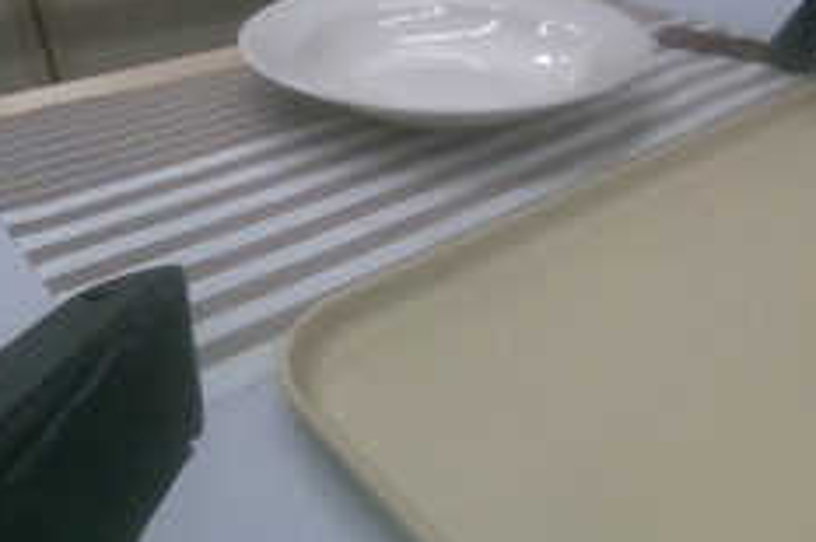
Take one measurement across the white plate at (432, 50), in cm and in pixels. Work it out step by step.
Physical span ~ 20.3 cm
Opposite edges: (243, 50), (653, 50)
Span in pixels = 653 - 243 = 410 px
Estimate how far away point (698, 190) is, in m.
0.33
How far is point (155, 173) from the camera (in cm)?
33.2
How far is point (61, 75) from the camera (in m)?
1.38
